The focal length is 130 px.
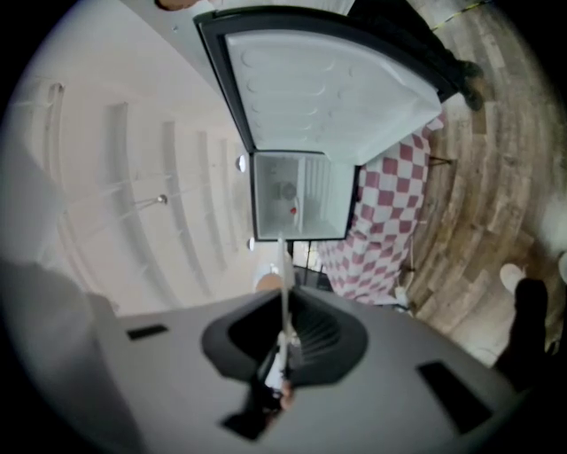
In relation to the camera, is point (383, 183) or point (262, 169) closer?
point (383, 183)

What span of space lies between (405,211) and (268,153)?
66.6cm

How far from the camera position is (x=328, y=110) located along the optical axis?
0.820ft

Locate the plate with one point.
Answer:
(283, 276)

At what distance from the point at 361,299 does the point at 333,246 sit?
39.2 cm

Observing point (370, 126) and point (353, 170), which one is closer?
point (370, 126)

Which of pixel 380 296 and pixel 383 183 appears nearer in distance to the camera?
pixel 383 183

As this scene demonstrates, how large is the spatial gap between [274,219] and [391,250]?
68.0 cm

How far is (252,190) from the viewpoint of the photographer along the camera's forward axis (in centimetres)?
53.2

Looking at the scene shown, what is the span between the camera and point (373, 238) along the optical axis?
543 mm

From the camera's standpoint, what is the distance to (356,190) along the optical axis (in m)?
0.57

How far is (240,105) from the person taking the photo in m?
0.23

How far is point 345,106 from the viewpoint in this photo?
229 millimetres

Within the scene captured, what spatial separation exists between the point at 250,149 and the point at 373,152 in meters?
0.41

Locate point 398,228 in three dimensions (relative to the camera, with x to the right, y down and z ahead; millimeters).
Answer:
(539, 22, 533)

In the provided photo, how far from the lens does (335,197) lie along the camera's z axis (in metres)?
0.71

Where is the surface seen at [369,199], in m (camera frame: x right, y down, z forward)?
(0.347, -0.103, 0.498)

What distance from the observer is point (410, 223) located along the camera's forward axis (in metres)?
0.53
